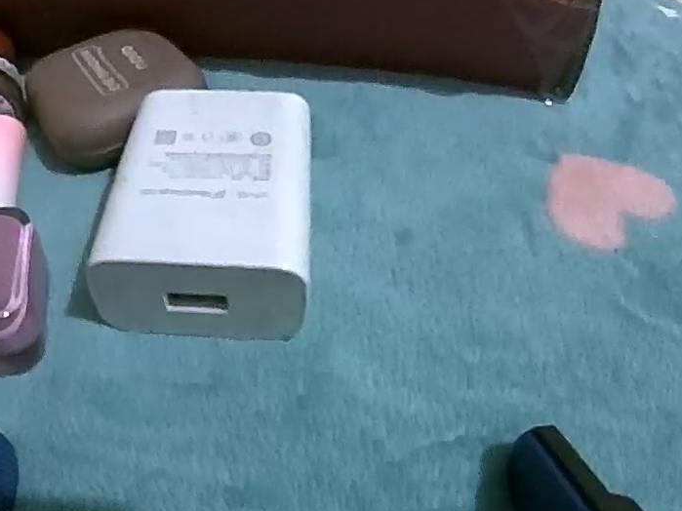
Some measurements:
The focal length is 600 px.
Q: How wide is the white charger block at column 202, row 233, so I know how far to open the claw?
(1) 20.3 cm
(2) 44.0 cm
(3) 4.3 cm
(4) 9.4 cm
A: 3
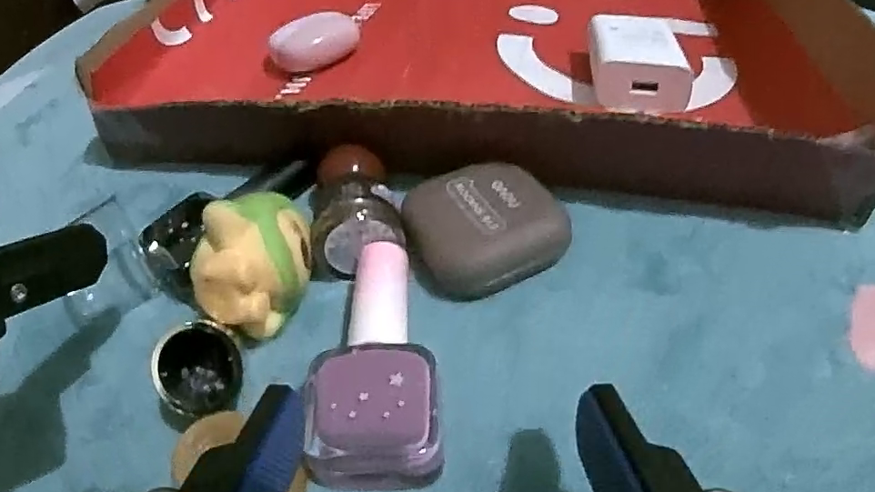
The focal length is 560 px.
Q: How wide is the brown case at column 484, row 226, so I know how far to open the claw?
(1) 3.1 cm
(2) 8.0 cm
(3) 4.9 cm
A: 3
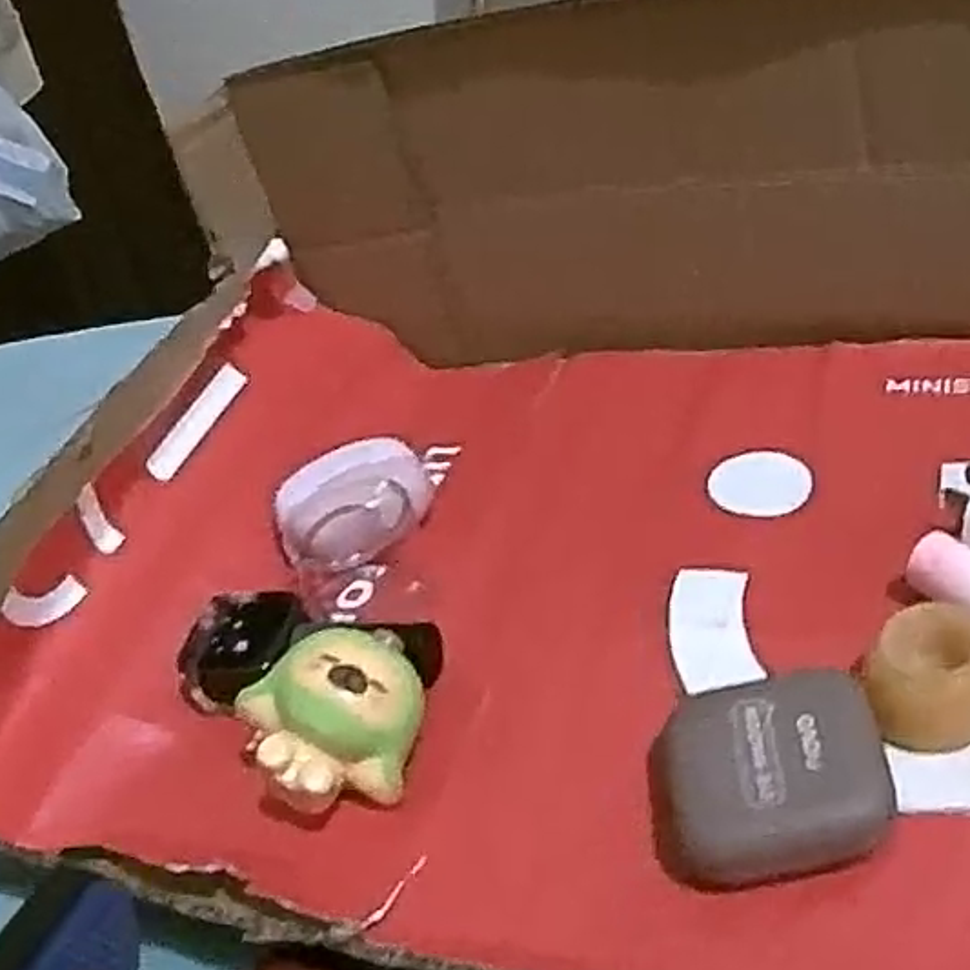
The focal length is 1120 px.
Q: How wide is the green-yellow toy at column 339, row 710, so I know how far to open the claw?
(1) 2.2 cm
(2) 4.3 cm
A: 2
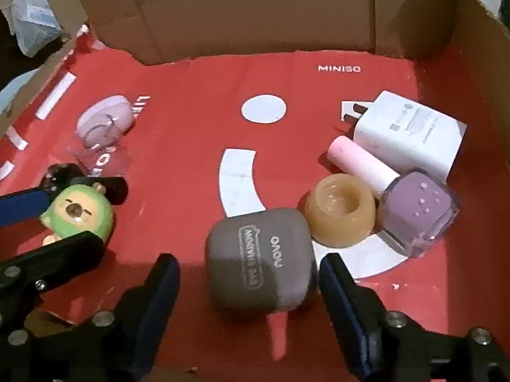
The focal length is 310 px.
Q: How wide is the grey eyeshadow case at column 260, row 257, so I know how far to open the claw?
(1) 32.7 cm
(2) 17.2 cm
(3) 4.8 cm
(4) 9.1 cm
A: 3
